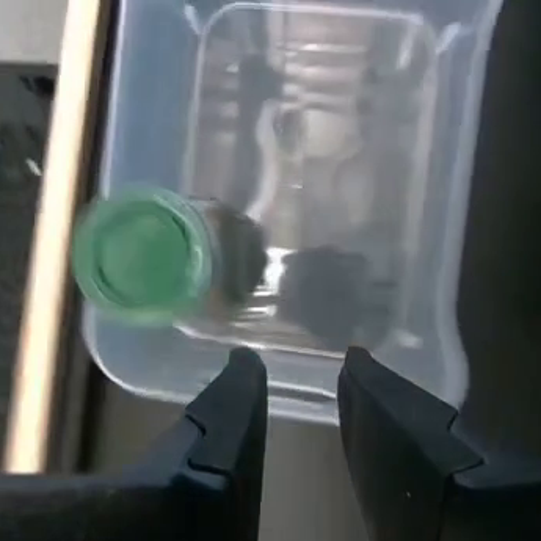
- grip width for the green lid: 41 millimetres
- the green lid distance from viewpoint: 146 millimetres
